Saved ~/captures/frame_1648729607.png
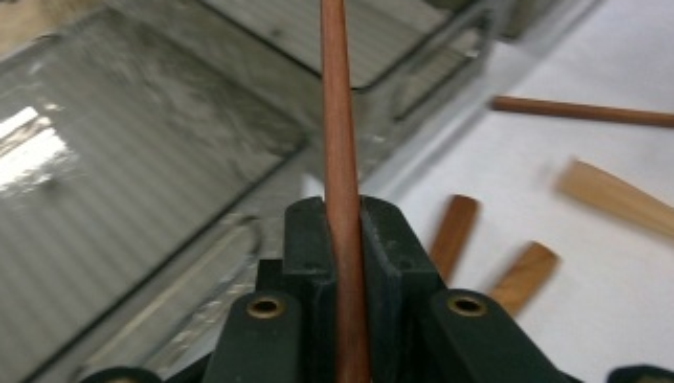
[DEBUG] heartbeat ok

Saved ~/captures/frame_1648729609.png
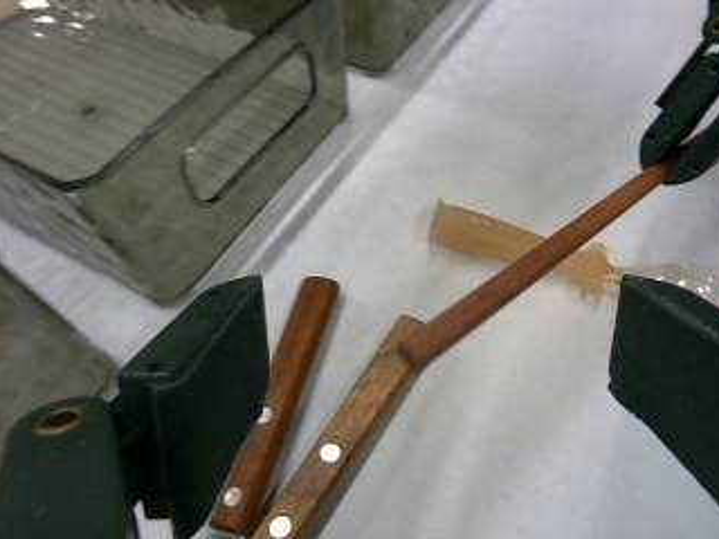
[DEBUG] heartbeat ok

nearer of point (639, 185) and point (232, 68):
point (639, 185)
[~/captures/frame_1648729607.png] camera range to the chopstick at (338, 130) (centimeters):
12.4
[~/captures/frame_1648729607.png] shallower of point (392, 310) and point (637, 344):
point (392, 310)
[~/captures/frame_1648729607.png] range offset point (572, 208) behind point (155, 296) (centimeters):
10.9
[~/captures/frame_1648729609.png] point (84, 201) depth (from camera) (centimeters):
15.8
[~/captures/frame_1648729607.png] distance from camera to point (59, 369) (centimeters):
12.5
